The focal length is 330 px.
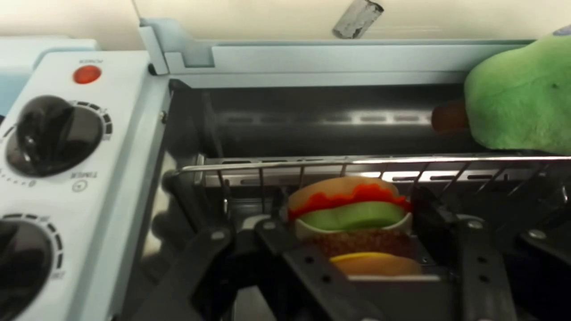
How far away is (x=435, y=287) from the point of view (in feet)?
0.305

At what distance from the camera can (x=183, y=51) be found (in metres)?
0.160

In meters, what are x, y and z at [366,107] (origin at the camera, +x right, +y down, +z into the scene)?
(0.060, -0.041, 0.245)

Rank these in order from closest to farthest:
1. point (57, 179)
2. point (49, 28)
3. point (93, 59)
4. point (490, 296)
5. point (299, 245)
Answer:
point (490, 296) → point (299, 245) → point (57, 179) → point (93, 59) → point (49, 28)

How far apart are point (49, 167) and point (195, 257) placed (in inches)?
2.86

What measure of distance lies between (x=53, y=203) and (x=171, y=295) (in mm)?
67

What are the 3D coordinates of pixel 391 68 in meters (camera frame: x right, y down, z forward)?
(0.054, -0.049, 0.170)

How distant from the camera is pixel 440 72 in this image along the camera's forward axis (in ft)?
0.572

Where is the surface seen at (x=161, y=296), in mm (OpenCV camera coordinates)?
(-33, 36, 88)

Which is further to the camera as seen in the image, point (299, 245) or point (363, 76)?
point (363, 76)

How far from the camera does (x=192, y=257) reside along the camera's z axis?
103mm

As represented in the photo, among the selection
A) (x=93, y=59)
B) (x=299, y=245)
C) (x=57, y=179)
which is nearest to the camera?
(x=299, y=245)

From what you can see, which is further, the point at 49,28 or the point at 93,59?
the point at 49,28

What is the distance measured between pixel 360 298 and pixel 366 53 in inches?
4.82

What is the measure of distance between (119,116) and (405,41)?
138 mm

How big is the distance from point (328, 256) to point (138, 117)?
0.352 feet

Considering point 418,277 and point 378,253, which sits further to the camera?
point 378,253

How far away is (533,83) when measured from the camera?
139mm

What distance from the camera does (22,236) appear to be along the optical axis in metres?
0.111

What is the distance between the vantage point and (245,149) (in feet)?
0.887

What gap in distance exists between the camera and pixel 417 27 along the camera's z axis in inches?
7.61

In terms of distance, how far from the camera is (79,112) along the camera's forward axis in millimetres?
143

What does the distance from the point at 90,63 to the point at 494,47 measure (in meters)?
0.201
